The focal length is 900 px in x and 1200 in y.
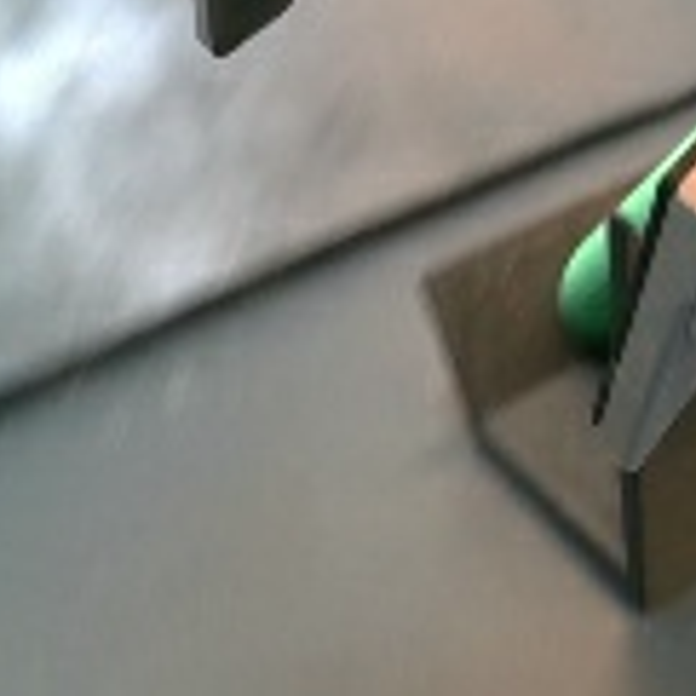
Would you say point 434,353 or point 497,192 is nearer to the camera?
point 434,353

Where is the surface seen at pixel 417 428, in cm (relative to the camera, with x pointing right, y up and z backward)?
(2.3, -2.0, -29.5)

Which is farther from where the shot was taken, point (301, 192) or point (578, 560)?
point (301, 192)

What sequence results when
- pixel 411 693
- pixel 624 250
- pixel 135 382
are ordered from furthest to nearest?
pixel 135 382, pixel 411 693, pixel 624 250

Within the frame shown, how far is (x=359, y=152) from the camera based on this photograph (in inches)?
16.68

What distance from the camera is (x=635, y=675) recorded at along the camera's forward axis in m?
0.201

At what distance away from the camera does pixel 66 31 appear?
0.425 meters

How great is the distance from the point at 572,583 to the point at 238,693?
0.283 ft

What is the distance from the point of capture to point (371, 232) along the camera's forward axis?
41.7 cm

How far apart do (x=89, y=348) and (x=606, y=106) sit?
268 millimetres

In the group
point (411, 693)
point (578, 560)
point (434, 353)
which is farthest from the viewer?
point (434, 353)

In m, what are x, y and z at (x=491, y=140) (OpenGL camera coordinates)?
(0.070, 0.075, -0.437)

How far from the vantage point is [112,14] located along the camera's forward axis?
43.0cm

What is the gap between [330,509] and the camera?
273mm

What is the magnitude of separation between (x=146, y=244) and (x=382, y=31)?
14.5cm

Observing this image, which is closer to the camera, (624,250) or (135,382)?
(624,250)

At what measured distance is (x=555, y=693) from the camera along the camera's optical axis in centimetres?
20.2

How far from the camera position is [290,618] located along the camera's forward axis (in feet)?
0.790

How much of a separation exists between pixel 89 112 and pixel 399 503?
0.745ft

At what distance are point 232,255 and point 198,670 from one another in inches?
7.43

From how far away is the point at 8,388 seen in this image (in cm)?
36.9

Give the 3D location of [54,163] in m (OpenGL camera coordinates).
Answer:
(-0.130, 0.061, -0.401)

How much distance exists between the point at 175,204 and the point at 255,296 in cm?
4.7
